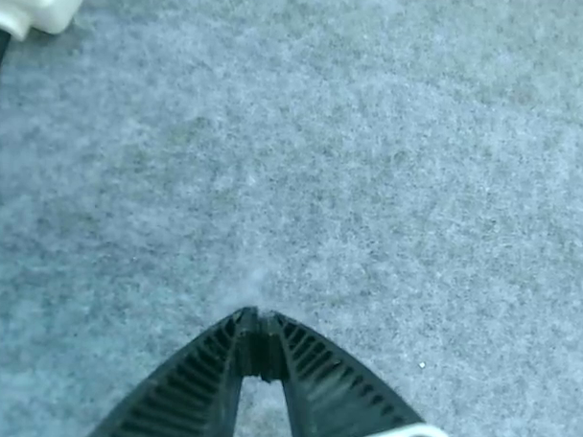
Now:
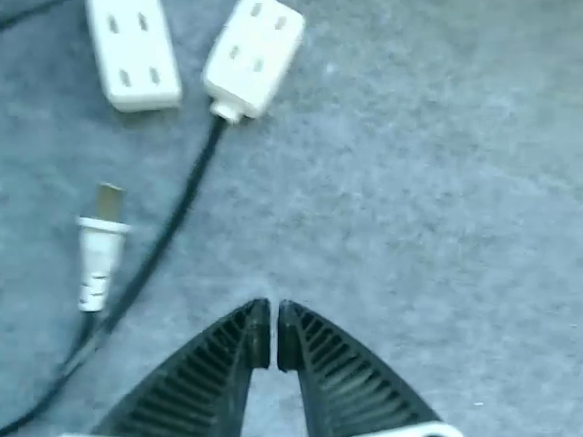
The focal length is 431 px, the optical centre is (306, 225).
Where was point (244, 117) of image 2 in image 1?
[36, 31]
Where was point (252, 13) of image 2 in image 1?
out of view
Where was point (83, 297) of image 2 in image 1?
out of view
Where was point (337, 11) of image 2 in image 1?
out of view
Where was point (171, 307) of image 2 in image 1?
out of view
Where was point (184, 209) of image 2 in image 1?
out of view
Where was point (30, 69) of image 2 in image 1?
out of view
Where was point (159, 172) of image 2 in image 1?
out of view
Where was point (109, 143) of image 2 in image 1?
out of view
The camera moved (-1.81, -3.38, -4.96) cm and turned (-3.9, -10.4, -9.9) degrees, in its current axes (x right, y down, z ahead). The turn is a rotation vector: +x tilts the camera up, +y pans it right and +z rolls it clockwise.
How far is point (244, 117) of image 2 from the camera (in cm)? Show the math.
In image 1: (36, 31)
Lens distortion: small
Corrected for the turn = (36, 31) rotated by (3.9, 10.4, 9.9) degrees = (164, -23)
Disparity in y = -23 - 117 = -140 px
Pixels from centre = -23 - 225 = -248 px
Depth = (focal length * move down - pixels from centre * move ahead) / disparity = (431 * (-3.38) - (-248) * (-4.96)) / (-140) = (-1456.78 - 1230.08) / (-140) = -2686.86 / (-140) = 19.2 cm
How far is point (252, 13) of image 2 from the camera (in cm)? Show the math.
In image 1: out of view, so can't triangulate
Depth by eye: about 19.2 cm
